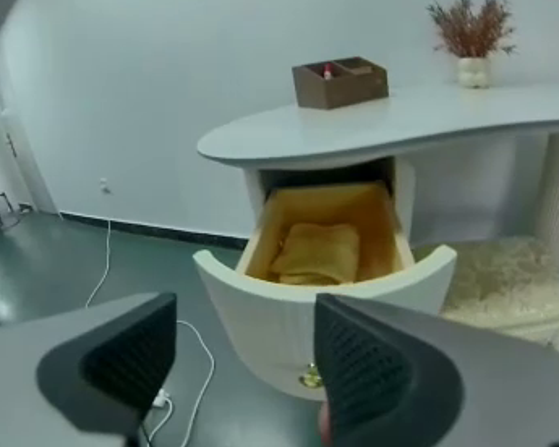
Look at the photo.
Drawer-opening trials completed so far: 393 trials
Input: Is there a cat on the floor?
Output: No, there isn't.
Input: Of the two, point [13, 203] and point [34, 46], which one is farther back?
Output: point [13, 203]
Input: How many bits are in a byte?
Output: Eight bits
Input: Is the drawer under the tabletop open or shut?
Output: The drawer is open.
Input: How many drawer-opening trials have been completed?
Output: 393 trials
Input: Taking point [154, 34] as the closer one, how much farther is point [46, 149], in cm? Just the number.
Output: 72.0
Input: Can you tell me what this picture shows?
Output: A gripper is in front of a white curved table with a drawer pulled out and a yellowish cloth inside, with a brown box and a vase of dried reddish plants on top.
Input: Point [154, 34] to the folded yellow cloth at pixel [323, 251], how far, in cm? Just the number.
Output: 113.8
